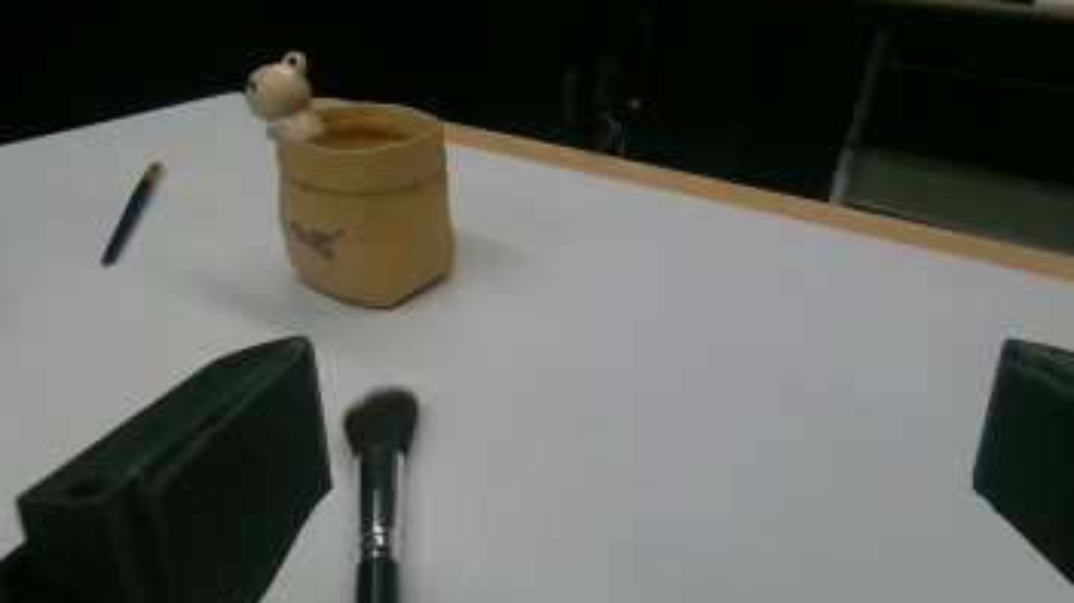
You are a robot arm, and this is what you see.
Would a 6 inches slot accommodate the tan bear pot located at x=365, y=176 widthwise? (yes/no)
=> yes
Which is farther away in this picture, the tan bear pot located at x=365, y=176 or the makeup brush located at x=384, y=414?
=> tan bear pot
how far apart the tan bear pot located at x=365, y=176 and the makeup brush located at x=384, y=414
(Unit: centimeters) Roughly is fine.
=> 11
